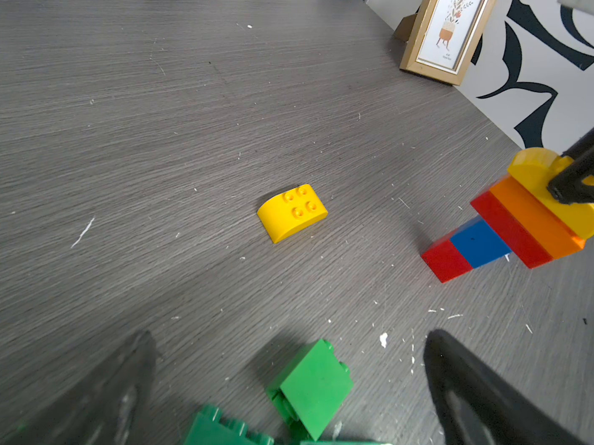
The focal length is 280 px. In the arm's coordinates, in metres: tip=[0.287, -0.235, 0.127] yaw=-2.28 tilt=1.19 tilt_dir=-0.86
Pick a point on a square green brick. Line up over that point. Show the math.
Square green brick: pixel (310, 390)
Where the gripper would land: (225, 391)
Offset right in the picture ~ 0.044 m
Offset up in the picture ~ -0.002 m
Picture right, in the arm's axes = (cos(yaw), sin(yaw)) = (cos(-2.28), sin(-2.28)) = (-0.651, -0.759)
Picture up, in the arm's axes = (-sin(yaw), cos(yaw)) = (0.759, -0.651)
Move = offset right * picture right + offset up * picture up = 0.044 * (-0.651, -0.759) + (-0.002) * (0.759, -0.651) = (-0.030, -0.032) m
Target = tip + move = (0.287, -0.235) + (-0.030, -0.032) = (0.257, -0.267) m
Length of the move = sqrt((-0.030)**2 + (-0.032)**2) = 0.044 m
Lined up before the move (within 0.02 m)? 0.044 >= 0.02, so no
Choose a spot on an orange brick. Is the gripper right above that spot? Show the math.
Orange brick: pixel (559, 241)
Where the gripper would land: (225, 391)
Offset right in the picture ~ 0.207 m
Offset up in the picture ~ 0.077 m
Picture right, in the arm's axes = (cos(yaw), sin(yaw)) = (cos(-2.28), sin(-2.28)) = (-0.651, -0.759)
Picture up, in the arm's axes = (-sin(yaw), cos(yaw)) = (0.759, -0.651)
Move = offset right * picture right + offset up * picture up = 0.207 * (-0.651, -0.759) + 0.077 * (0.759, -0.651) = (-0.076, -0.207) m
Target = tip + move = (0.287, -0.235) + (-0.076, -0.207) = (0.211, -0.442) m
Length of the move = sqrt((-0.076)**2 + (-0.207)**2) = 0.221 m
Lined up (within 0.02 m)? 0.221 >= 0.02, so no
